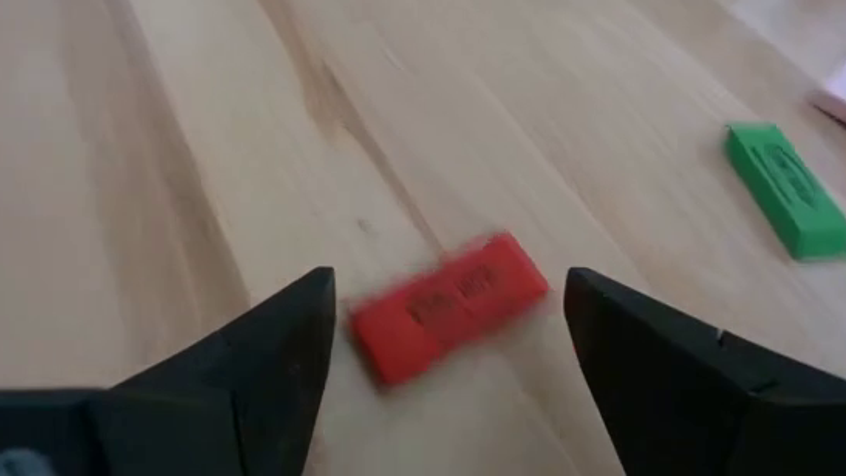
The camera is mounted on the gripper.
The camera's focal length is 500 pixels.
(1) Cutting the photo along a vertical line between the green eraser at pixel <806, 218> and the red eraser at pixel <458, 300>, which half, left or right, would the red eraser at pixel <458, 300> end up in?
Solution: Left.
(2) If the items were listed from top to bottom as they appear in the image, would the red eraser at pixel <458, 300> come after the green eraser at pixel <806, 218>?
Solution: Yes.
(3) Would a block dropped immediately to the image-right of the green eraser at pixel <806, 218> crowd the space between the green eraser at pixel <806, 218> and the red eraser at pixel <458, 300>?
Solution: No.
